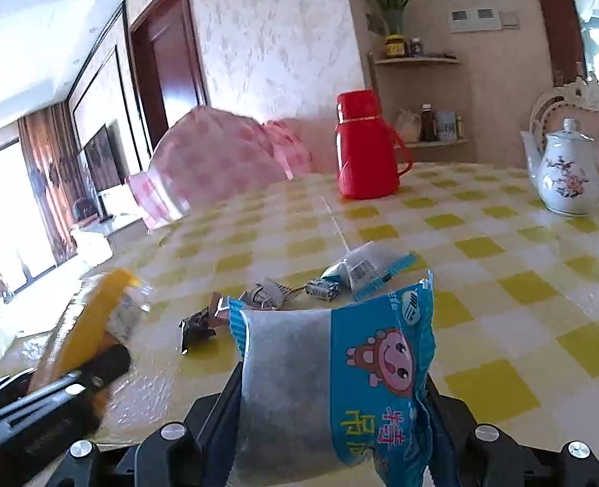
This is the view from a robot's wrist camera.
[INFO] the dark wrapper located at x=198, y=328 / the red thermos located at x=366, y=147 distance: 19.5 inches
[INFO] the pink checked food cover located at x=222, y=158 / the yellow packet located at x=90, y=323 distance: 47.1 inches
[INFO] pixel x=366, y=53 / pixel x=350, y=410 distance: 52.5 inches
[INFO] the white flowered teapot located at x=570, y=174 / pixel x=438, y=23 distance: 44.8 inches
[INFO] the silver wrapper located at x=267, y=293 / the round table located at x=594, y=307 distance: 13.4 inches
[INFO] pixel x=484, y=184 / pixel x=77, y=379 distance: 30.5 inches
